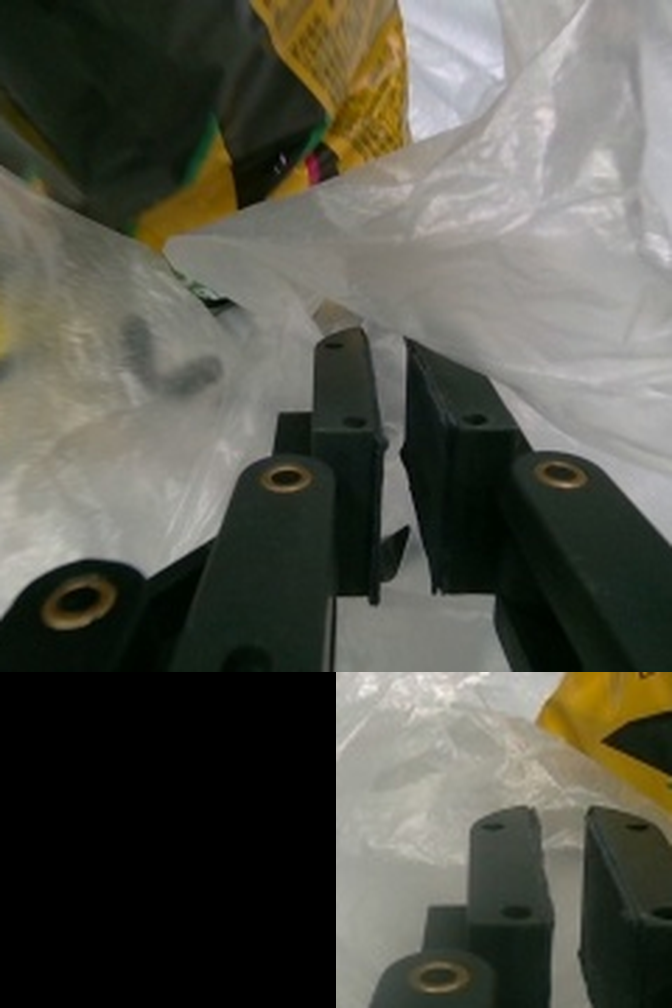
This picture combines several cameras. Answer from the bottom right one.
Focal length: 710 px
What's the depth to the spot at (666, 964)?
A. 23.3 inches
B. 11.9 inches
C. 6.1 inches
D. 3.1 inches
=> D
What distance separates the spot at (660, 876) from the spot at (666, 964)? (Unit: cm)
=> 1.5 centimeters
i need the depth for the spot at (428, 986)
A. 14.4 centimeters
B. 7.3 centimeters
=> B
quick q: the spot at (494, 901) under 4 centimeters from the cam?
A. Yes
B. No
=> B
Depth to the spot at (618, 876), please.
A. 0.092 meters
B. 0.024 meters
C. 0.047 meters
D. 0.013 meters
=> A
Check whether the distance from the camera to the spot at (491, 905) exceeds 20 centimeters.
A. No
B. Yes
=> A
